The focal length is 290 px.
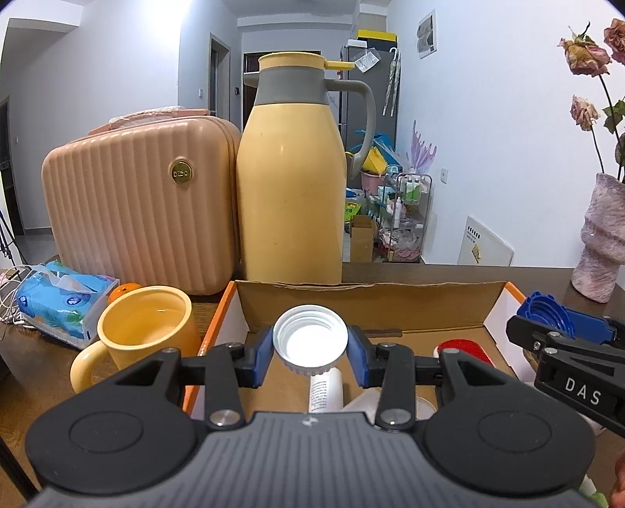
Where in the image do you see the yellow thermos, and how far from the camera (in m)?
[291, 188], 0.313 m

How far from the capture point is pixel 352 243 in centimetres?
206.2

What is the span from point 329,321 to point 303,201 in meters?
0.194

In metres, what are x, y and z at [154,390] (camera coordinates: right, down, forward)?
(-0.043, 0.036, 0.066)

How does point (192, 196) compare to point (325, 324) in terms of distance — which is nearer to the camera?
point (325, 324)

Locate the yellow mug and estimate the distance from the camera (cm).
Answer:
(147,332), 26.4 cm

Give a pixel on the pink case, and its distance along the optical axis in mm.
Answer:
[137,203], 305 mm

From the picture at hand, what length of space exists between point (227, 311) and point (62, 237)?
1.023 feet

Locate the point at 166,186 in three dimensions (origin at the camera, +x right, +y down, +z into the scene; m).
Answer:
(-0.168, -0.086, 0.299)

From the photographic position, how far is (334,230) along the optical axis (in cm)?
36.3

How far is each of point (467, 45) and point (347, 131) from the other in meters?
1.608

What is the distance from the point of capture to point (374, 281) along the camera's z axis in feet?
1.425

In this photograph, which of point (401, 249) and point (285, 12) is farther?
point (285, 12)

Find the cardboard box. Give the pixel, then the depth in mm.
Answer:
(367, 301), 310 mm

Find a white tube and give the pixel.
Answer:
[326,391]

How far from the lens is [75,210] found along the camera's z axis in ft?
0.988

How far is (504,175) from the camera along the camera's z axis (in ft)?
3.282

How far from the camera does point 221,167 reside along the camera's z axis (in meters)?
0.308

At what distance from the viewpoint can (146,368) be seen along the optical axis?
0.262 feet

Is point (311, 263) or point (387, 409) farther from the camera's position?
point (311, 263)

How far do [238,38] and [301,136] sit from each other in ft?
15.162

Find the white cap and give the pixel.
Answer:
[311, 338]

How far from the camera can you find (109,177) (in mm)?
287
